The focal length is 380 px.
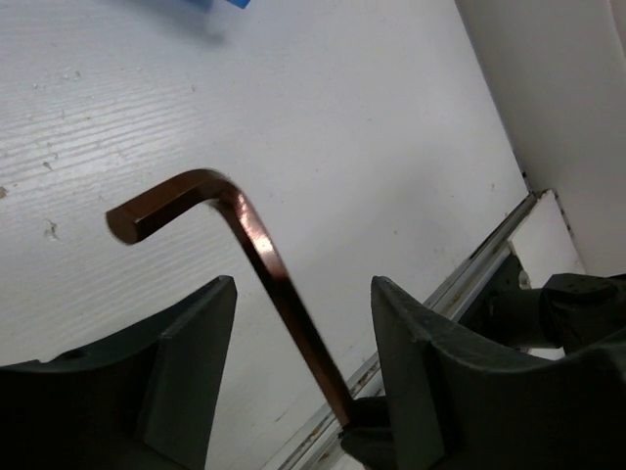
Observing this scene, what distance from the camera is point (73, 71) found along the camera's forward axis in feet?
0.702

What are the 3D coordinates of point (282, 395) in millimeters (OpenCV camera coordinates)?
(-23, 105, 259)

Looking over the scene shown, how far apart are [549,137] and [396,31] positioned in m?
0.316

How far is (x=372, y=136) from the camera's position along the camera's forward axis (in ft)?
1.197

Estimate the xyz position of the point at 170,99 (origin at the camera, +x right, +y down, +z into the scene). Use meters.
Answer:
(-0.094, -0.091, 0.246)

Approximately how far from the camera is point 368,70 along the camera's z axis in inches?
14.95

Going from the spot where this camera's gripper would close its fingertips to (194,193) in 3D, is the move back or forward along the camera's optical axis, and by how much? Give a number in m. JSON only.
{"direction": "back", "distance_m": 0.043}

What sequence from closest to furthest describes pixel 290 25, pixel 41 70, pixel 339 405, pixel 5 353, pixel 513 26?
pixel 339 405 < pixel 5 353 < pixel 41 70 < pixel 290 25 < pixel 513 26

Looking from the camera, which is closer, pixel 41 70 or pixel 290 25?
pixel 41 70

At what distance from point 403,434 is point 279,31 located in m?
0.316

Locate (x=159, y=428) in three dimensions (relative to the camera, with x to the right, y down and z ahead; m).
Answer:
(-0.032, 0.039, 0.078)

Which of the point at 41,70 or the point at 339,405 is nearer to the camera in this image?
the point at 339,405

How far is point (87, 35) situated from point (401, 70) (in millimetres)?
306

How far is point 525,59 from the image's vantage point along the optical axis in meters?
0.553

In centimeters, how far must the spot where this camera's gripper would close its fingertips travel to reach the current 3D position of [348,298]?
16.7

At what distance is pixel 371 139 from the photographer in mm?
363

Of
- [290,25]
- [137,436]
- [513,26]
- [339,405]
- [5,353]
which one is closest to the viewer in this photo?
[137,436]

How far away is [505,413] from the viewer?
50 mm

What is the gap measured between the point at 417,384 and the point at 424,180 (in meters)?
0.351

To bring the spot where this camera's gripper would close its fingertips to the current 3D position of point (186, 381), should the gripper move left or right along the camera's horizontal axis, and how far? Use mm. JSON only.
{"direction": "left", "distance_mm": 26}

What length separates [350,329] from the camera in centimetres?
30.7

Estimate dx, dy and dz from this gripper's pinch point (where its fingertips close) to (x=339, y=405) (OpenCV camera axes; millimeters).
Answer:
(16, 51, 6)

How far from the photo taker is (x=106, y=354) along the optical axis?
73 millimetres

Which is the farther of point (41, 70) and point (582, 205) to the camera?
point (582, 205)

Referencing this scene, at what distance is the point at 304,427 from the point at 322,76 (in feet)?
0.933

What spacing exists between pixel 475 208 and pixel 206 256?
34.6 cm

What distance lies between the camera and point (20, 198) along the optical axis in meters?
0.189
